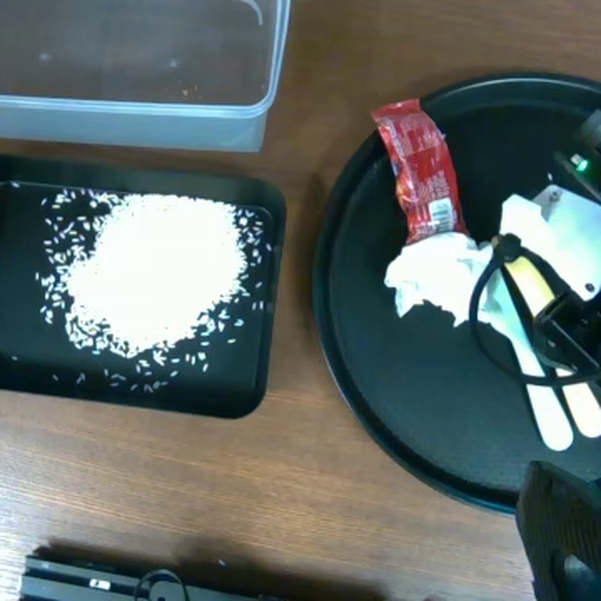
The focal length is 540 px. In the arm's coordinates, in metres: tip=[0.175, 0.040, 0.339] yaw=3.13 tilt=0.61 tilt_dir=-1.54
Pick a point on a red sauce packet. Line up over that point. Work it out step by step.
Red sauce packet: at (428, 189)
Going straight down, the gripper lands at: (271, 410)
Error right in the image ≈ 0.124 m
Error up in the image ≈ 0.176 m
Image right, in the arm's axes = (cos(yaw), sin(yaw)) = (cos(3.13), sin(3.13)) = (-1.000, 0.012)
Image up, in the arm's axes = (-sin(yaw), cos(yaw)) = (-0.012, -1.000)
Move = error right * image right + error up * image up = 0.124 * (-1.000, 0.012) + 0.176 * (-0.012, -1.000) = (-0.126, -0.175) m
Goal = tip + move = (0.175, 0.040) + (-0.126, -0.175) = (0.049, -0.135) m
Length of the move = sqrt((-0.126)^2 + (-0.175)^2) = 0.216 m
Lined up before moving (within 0.02 m)? 0.216 >= 0.02, so no
